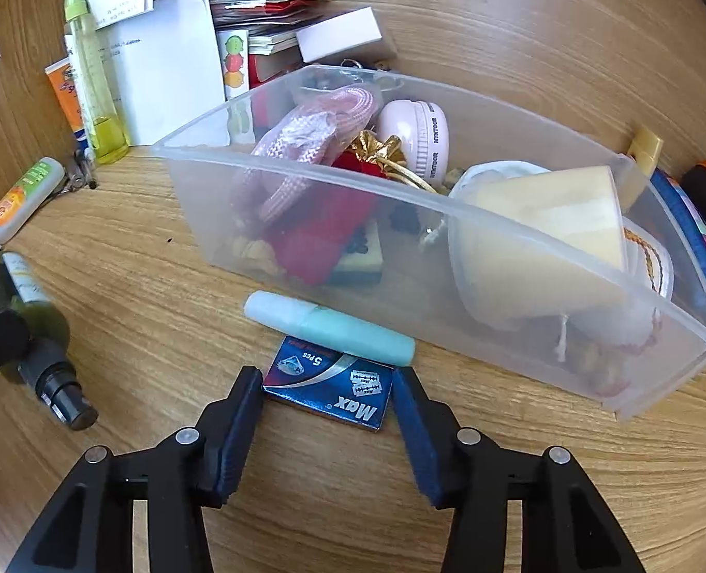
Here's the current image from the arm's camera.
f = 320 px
<question>Estimate the distance between the camera and pixel (405, 478). Report lengths in centimeters. Roughly is fine. Write numbers in words.</question>
<answer>Ten centimetres.</answer>
<question>For this image, is the camera closer to pixel (390, 360) or not, when compared with pixel (248, 537)?</question>
<answer>No.</answer>
<question>How far would I have to move to get from pixel (248, 537) to pixel (145, 384) in a straight line in centimeters? Roughly is fine. Write numbers in words.</question>
<answer>Eight centimetres.</answer>
<question>pixel (488, 127) vs pixel (145, 384), which is further away</question>
<answer>Pixel (488, 127).</answer>
